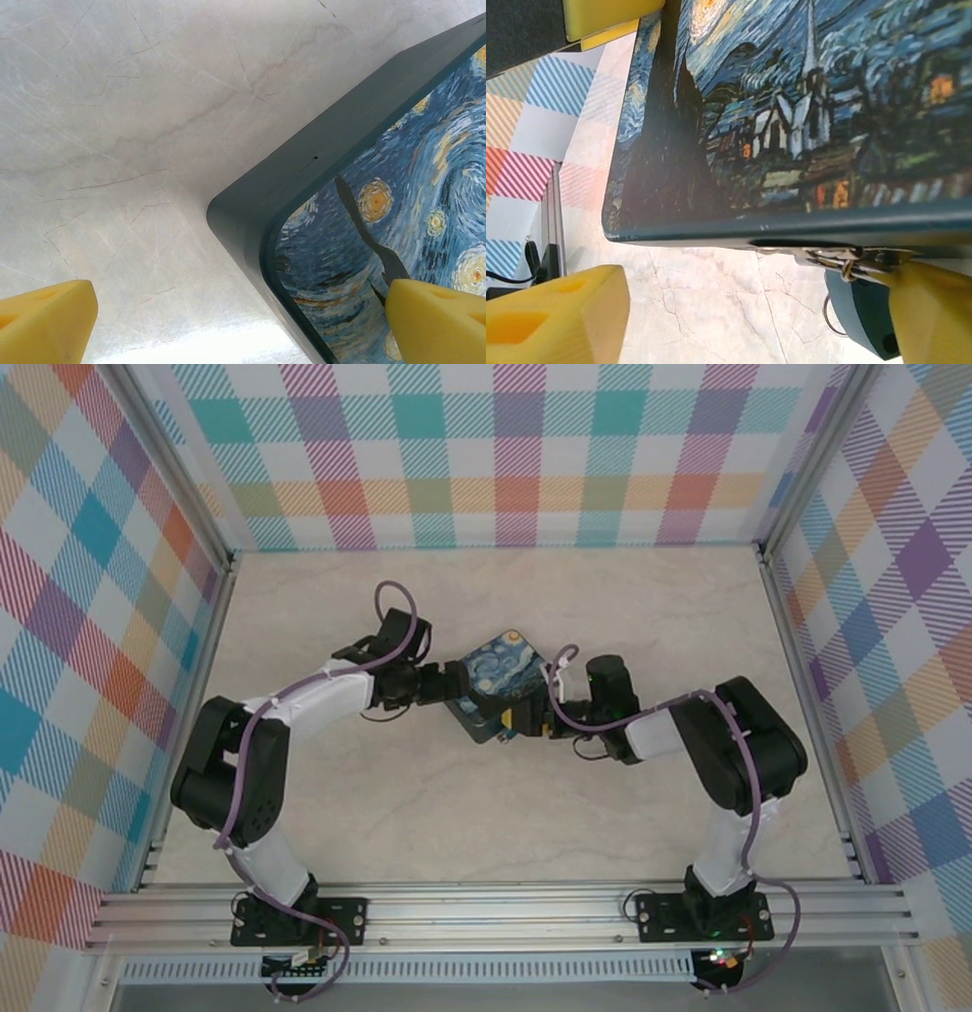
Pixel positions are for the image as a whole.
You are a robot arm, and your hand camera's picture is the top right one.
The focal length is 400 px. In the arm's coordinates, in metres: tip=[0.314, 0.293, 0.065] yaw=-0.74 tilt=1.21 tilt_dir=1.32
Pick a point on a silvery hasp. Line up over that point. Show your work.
Silvery hasp: at (843, 262)
Where the gripper would land: (836, 292)
Gap right in the image: about 0.018 m
Gap up in the image: about 0.003 m
Image right, in the arm's axes = (cos(yaw), sin(yaw)) = (cos(-0.74), sin(-0.74)) = (0.738, -0.674)
Image up, in the arm's axes = (-sin(yaw), cos(yaw)) = (0.674, 0.738)
Move = gap right * image right + gap up * image up = 0.018 * (0.738, -0.674) + 0.003 * (0.674, 0.738) = (0.015, -0.010) m
New position = tip + move = (0.314, 0.293) + (0.015, -0.010) = (0.329, 0.283) m
Distance to move = sqrt(0.015^2 + (-0.010)^2) = 0.018 m
Lined up before moving (within 0.02 m)? 0.018 < 0.02, so yes
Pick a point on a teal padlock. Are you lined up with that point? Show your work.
Teal padlock: at (857, 320)
Where the gripper would land: (836, 292)
Gap right in the image: about 0.004 m
Gap up in the image: about -0.007 m
Image right, in the arm's axes = (cos(yaw), sin(yaw)) = (cos(-0.74), sin(-0.74)) = (0.738, -0.674)
Image up, in the arm's axes = (-sin(yaw), cos(yaw)) = (0.674, 0.738)
Move = gap right * image right + gap up * image up = 0.004 * (0.738, -0.674) + (-0.007) * (0.674, 0.738) = (-0.002, -0.008) m
New position = tip + move = (0.314, 0.293) + (-0.002, -0.008) = (0.312, 0.285) m
Distance to move = sqrt((-0.002)^2 + (-0.008)^2) = 0.008 m
Lined up (within 0.02 m)? 0.008 < 0.02, so yes
